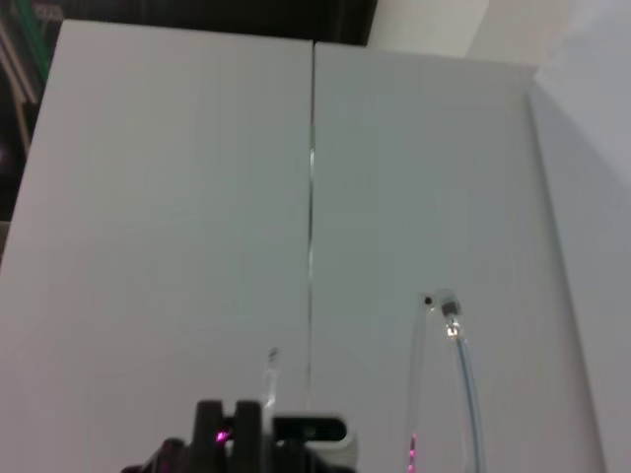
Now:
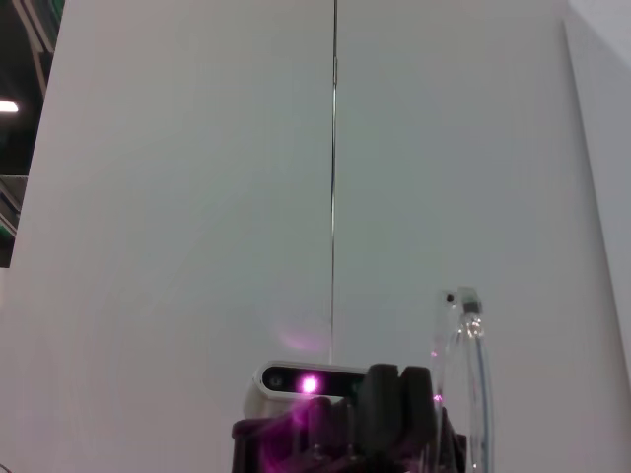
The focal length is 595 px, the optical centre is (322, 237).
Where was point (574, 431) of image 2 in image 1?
out of view
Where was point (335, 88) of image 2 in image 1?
[313, 151]
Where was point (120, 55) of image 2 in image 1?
[105, 117]
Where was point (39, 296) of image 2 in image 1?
[13, 353]
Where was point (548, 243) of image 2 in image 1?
[517, 304]
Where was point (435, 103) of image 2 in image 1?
[408, 168]
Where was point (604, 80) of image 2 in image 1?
[567, 150]
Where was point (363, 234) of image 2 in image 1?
[338, 293]
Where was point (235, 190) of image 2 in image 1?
[213, 249]
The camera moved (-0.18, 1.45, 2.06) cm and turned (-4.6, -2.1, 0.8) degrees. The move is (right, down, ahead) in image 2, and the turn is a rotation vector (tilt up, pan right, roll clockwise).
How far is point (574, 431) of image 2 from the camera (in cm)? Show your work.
In image 1: out of view, so can't triangulate
Depth ~ 73.3 cm
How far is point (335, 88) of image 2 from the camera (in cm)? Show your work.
In image 1: (313, 151)
Lens distortion: small
With the camera's turn undone = (313, 151) rotated by (4.6, 2.1, -0.8) degrees = (333, 102)
Shift in y = 102 - 88 = 14 px
Pixels from centre = 102 - 237 = -135 px
Depth = (focal length * move down - pixels from centre * move ahead) / shift = (595 * 1.45 - (-135) * 2.06) / 14 = (862.75 - (-278.1)) / 14 = 1140.85 / 14 = 81.5 cm
